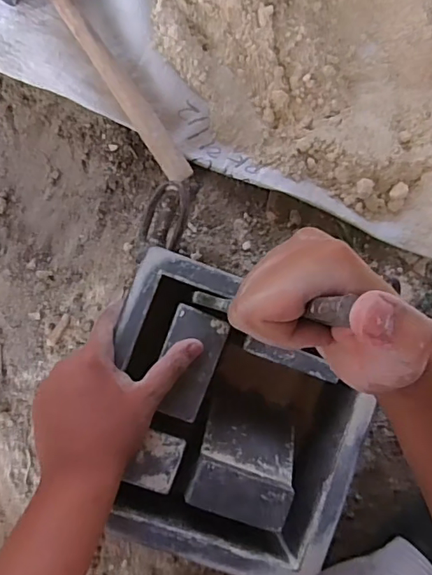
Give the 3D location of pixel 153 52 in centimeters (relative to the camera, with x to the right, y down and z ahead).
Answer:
(-6.5, -24.4, 51.3)

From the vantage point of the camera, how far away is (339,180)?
1.872 feet

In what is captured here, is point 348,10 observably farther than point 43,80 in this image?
Yes

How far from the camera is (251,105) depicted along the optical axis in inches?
21.68

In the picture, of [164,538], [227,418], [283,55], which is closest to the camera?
[164,538]

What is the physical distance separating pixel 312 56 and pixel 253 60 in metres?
0.064

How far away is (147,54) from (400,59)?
28.7 centimetres

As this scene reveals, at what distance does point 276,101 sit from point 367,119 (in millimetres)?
107

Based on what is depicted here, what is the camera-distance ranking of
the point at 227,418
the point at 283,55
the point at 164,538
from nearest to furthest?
1. the point at 164,538
2. the point at 227,418
3. the point at 283,55

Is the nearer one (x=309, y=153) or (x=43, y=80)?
(x=43, y=80)

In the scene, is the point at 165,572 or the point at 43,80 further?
the point at 165,572

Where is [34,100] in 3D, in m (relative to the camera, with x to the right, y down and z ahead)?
(-0.195, -0.202, 0.532)

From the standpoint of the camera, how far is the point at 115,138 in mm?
535

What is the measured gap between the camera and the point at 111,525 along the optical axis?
0.431 metres

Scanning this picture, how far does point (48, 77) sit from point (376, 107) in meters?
0.362

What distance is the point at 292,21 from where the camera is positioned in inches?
21.20

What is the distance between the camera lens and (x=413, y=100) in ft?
1.895

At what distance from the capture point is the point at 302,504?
0.487 metres

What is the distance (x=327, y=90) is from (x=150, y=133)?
20.6 cm

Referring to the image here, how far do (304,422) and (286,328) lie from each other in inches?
12.24

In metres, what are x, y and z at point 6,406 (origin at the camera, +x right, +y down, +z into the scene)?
(-0.225, 0.126, 0.537)

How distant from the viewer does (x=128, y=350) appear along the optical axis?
432 millimetres

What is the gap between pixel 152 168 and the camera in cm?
54.3
